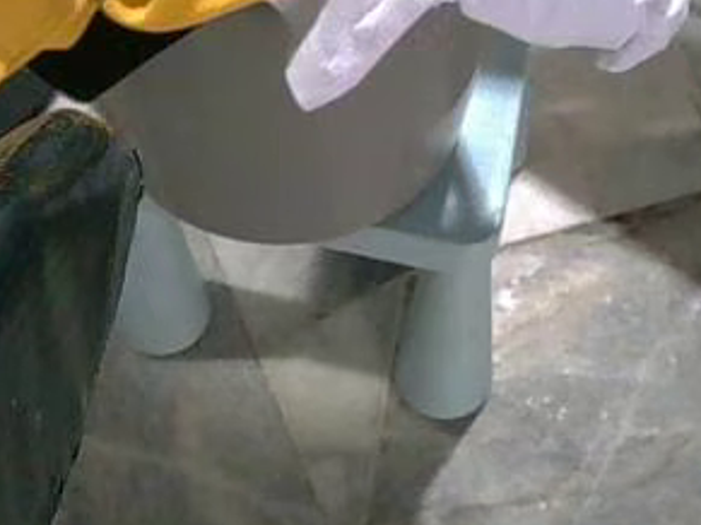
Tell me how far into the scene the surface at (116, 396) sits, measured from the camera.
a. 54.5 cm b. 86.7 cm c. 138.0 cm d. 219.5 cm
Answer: b
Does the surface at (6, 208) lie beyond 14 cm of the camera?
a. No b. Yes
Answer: a
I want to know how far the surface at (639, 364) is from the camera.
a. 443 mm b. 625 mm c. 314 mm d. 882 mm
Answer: d
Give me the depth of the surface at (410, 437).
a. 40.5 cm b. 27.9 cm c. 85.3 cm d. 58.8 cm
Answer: c
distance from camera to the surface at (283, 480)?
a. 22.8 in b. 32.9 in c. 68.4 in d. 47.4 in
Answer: b
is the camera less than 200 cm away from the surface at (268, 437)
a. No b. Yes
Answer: b
